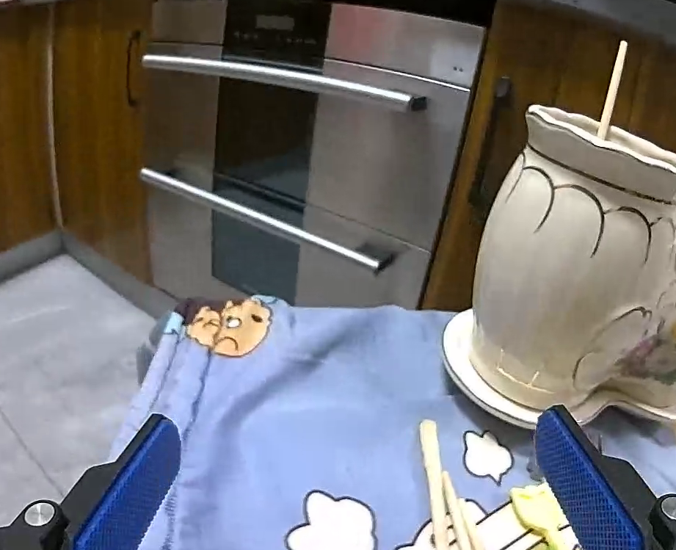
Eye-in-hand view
**Is it pixel (492, 117) or pixel (62, 284) that's farther from the camera?**
Of pixel (492, 117) and pixel (62, 284), the one farther from the camera is pixel (62, 284).

**Does pixel (75, 309) fall at a range of less than 250cm from the camera? Return a boolean.**
true

**I'm trying to figure out if pixel (296, 413) or pixel (408, 342) is closer to the camera. Which?**
Of pixel (296, 413) and pixel (408, 342), the one in front from the camera's view is pixel (296, 413).

